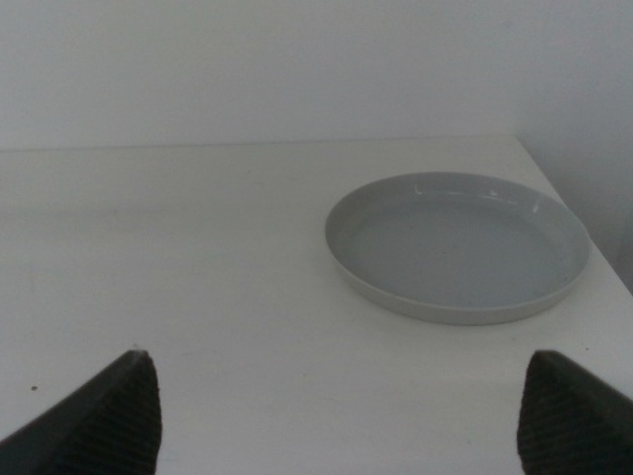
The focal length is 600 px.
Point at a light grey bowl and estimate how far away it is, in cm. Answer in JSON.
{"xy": [459, 248], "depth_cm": 43.8}
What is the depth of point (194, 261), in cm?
44.2
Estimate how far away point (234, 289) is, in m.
0.411
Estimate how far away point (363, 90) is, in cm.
59.9
